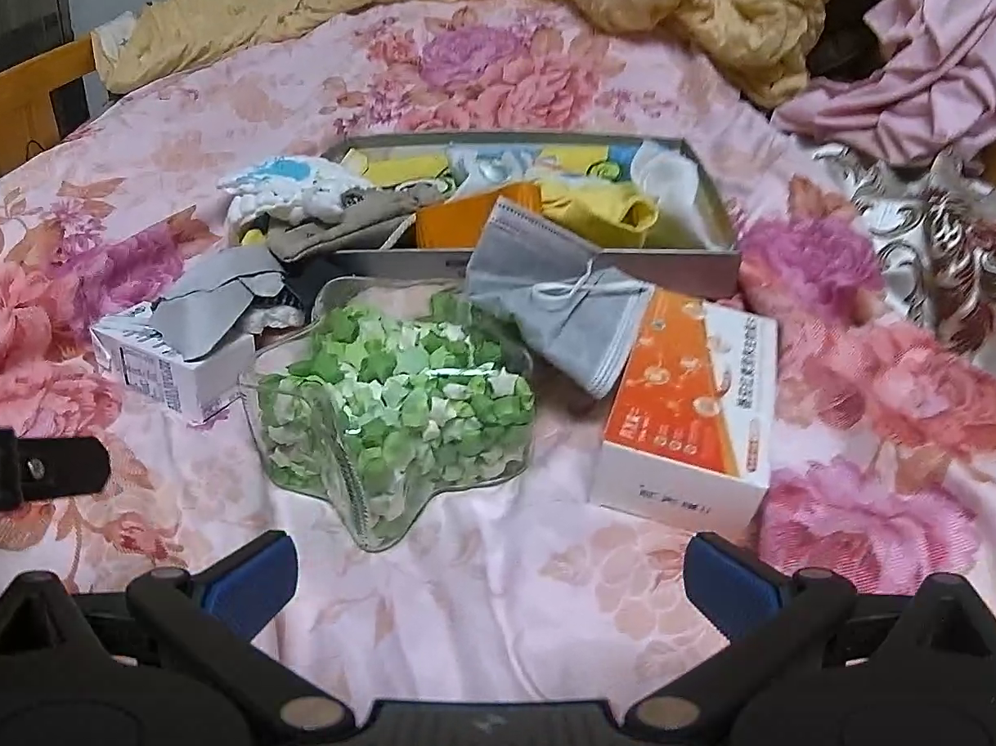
Looking at the grey mask seen at (554, 318), how wide is it (inches)? -> 3.6 inches.
Find the distance between the grey mask seen at (554, 318) and the camera. (Unit: inches) -> 11.4 inches.
How far into the scene is the tray seen at (720, 265), counting from the camera (inches)? -> 14.4 inches.
